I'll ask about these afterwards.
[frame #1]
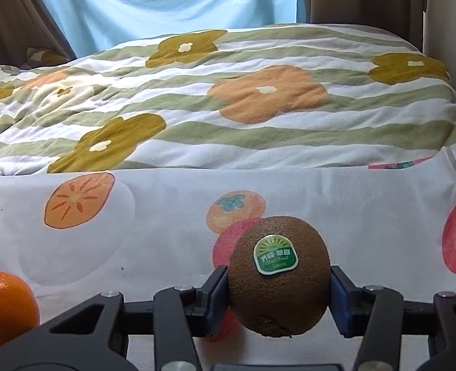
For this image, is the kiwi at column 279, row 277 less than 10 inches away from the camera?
Yep
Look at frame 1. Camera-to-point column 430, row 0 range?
Depth: 38 inches.
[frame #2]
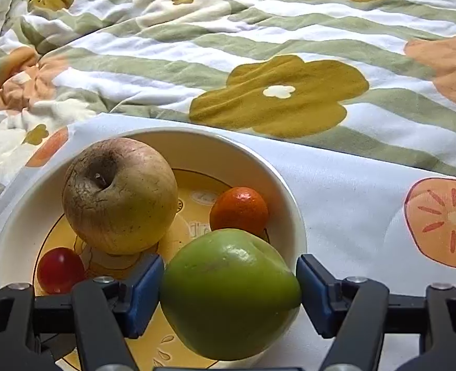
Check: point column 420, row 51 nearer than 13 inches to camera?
Nope
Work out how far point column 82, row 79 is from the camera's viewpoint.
Somewhere near 30 inches.
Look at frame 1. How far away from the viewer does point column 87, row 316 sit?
Somewhere near 3 inches.
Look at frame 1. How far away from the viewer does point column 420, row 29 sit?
Approximately 42 inches.
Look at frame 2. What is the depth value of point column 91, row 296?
Estimated at 4 inches.
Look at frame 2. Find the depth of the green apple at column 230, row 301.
Maybe 5 inches.
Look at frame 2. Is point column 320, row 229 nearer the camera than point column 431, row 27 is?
Yep
